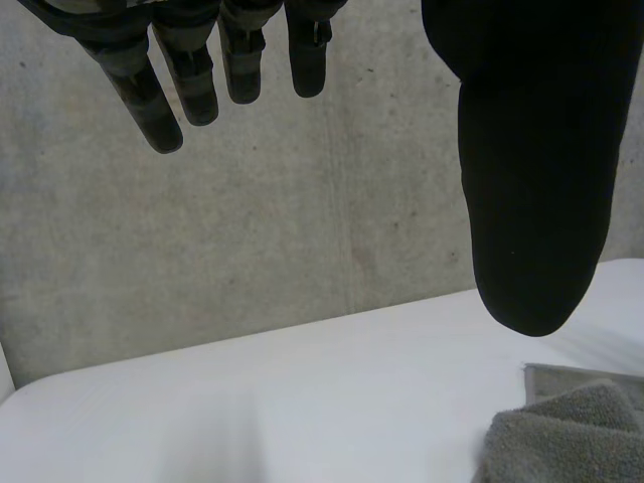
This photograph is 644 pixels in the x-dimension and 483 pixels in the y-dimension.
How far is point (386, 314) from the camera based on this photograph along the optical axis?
2.348ft

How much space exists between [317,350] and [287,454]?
22.0 cm

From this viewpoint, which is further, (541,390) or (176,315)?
(176,315)

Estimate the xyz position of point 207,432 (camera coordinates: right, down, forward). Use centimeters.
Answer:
(-13.0, 21.1, 44.2)

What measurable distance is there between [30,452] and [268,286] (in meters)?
0.381

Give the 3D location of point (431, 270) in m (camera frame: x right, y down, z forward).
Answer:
(0.209, 0.049, 0.765)

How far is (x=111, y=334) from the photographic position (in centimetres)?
65.1

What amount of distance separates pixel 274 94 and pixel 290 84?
1.25 inches

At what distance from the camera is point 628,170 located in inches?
32.38

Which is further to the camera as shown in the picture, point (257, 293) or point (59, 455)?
point (257, 293)

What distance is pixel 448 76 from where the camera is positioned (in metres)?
0.704

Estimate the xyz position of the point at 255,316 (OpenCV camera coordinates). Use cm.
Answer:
(-12.0, 12.7, 70.0)

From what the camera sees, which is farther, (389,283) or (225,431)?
(389,283)

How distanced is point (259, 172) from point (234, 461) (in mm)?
431

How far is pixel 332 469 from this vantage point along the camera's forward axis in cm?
36.4

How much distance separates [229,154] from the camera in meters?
0.643

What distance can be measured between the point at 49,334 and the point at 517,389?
2.251ft

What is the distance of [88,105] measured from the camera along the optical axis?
585mm

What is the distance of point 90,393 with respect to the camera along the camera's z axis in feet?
1.847

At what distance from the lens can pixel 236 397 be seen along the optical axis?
0.504 meters

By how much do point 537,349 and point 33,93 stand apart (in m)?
0.793
